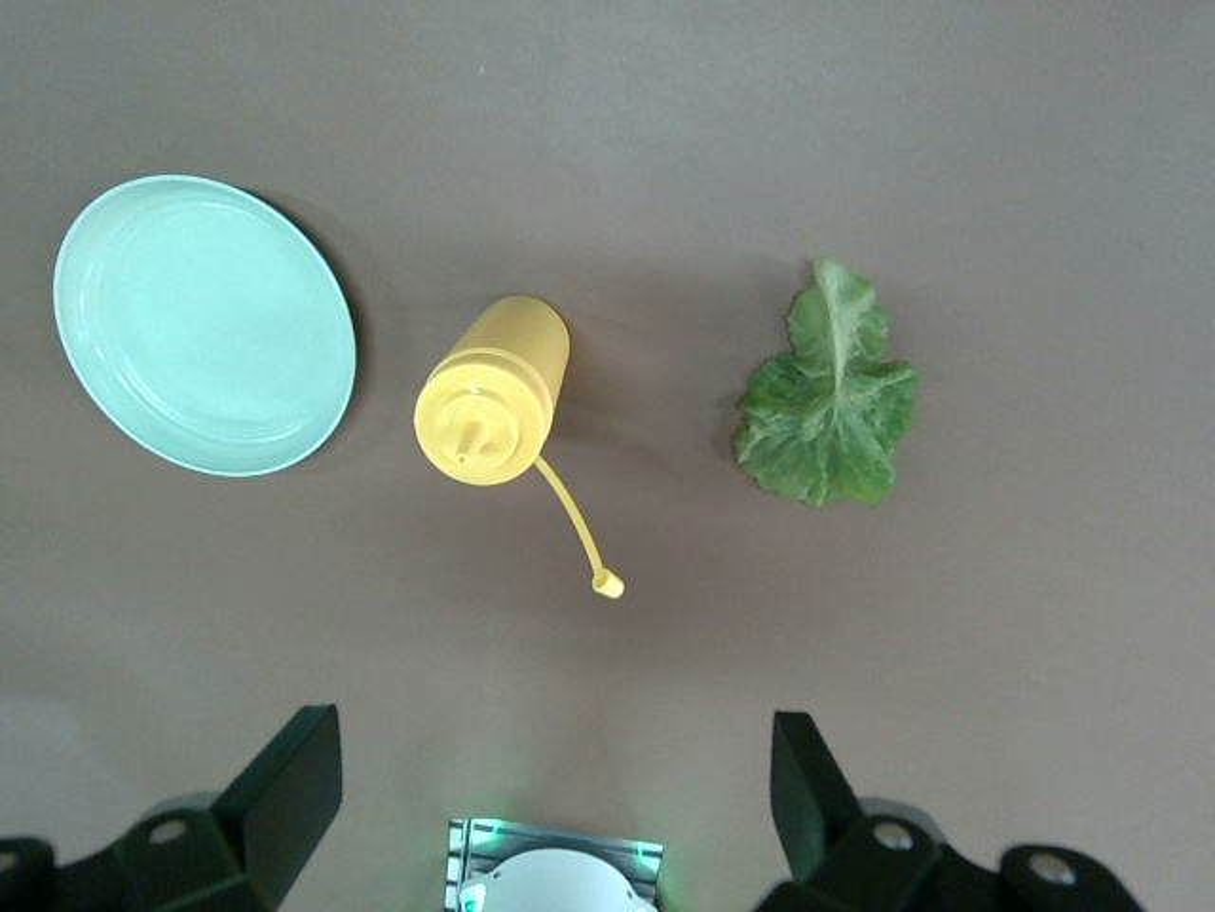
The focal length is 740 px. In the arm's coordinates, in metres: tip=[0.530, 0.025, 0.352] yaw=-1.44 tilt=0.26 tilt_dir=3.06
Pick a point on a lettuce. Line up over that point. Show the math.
Lettuce: pixel (828, 409)
Where the gripper would land: (618, 359)
Offset right in the image: about 0.138 m
Offset up in the image: about -0.029 m
Image right, in the arm's axes = (cos(yaw), sin(yaw)) = (cos(-1.44), sin(-1.44)) = (0.130, -0.991)
Image up, in the arm's axes = (-sin(yaw), cos(yaw)) = (0.991, 0.130)
Move = offset right * image right + offset up * image up = 0.138 * (0.130, -0.991) + (-0.029) * (0.991, 0.130) = (-0.011, -0.141) m
Target = tip + move = (0.530, 0.025) + (-0.011, -0.141) = (0.519, -0.116) m
Length of the move = sqrt((-0.011)^2 + (-0.141)^2) = 0.141 m
Lined up before the move (within 0.02 m)? 0.141 >= 0.02, so no
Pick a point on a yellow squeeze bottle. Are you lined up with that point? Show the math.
Yellow squeeze bottle: pixel (486, 403)
Where the gripper would land: (618, 359)
Offset right in the image: about -0.053 m
Offset up in the image: about 0.020 m (measured parallel to the ground, though from here the point appears below the landing spot)
Image right, in the arm's axes = (cos(yaw), sin(yaw)) = (cos(-1.44), sin(-1.44)) = (0.130, -0.991)
Image up, in the arm's axes = (-sin(yaw), cos(yaw)) = (0.991, 0.130)
Move = offset right * image right + offset up * image up = -0.053 * (0.130, -0.991) + 0.020 * (0.991, 0.130) = (0.013, 0.055) m
Target = tip + move = (0.530, 0.025) + (0.013, 0.055) = (0.543, 0.080) m
Length of the move = sqrt(0.013^2 + 0.055^2) = 0.057 m
Lined up (within 0.02 m)? 0.057 >= 0.02, so no
